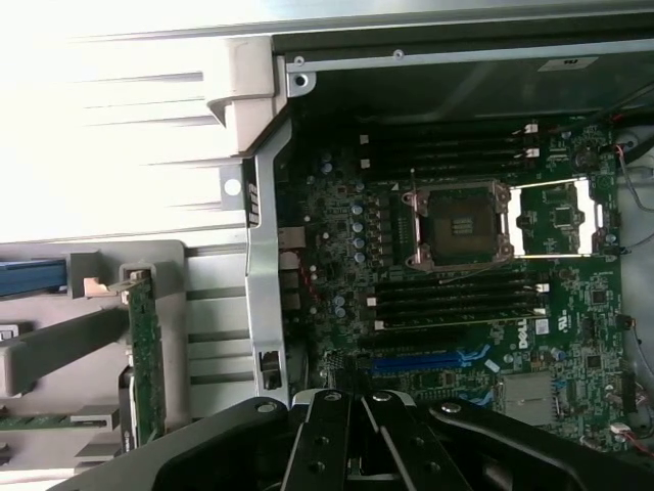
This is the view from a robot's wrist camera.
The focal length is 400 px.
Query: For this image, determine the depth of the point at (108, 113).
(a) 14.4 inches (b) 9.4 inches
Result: a
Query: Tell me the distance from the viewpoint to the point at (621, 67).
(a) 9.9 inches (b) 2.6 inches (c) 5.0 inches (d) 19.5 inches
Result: a
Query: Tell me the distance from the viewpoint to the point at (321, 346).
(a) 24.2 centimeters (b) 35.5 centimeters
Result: b
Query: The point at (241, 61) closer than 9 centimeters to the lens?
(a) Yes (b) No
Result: b
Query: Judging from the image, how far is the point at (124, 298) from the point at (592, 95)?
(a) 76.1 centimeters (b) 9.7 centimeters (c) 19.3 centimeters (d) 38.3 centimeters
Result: d
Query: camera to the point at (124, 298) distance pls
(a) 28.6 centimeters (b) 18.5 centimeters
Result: a
